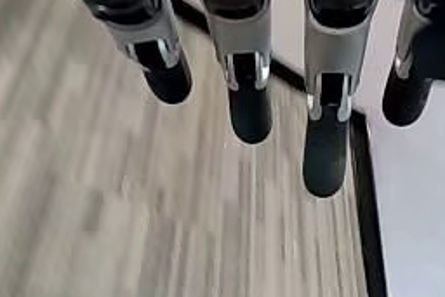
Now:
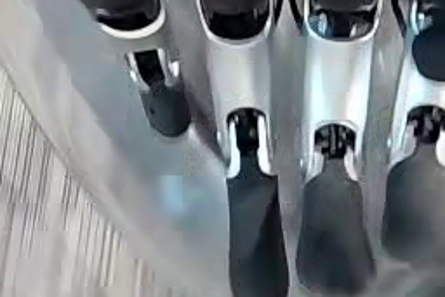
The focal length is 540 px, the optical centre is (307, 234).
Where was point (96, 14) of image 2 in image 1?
on the gripper
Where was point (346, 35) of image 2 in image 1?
on the gripper
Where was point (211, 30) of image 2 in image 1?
on the gripper
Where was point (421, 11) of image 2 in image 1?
on the gripper
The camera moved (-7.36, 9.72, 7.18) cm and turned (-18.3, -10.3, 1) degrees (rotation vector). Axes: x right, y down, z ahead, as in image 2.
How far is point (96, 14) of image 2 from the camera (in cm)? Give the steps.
Match in image 1: it moves with the camera, so can't triangulate
Depth by eye ≈ 10.9 cm
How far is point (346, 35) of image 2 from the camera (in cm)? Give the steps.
Match in image 1: it moves with the camera, so can't triangulate
Depth by eye ≈ 11.1 cm
